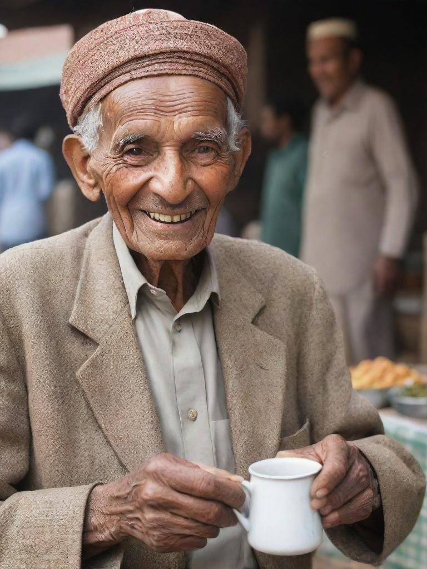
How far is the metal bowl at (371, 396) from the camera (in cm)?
386.7
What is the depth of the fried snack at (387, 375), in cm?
410.9
